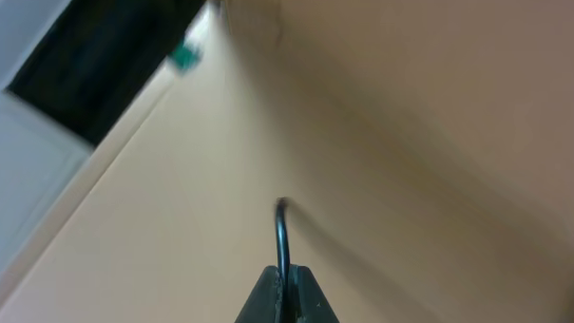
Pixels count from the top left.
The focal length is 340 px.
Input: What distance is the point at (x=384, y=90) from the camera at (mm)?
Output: 489 mm
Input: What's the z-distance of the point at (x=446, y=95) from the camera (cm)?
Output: 42.3 cm
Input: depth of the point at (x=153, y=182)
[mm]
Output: 517 mm
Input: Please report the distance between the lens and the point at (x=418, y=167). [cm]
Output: 54.9 cm
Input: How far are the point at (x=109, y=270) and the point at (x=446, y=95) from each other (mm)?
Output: 526 mm
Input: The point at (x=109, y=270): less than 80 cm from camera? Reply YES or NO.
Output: YES
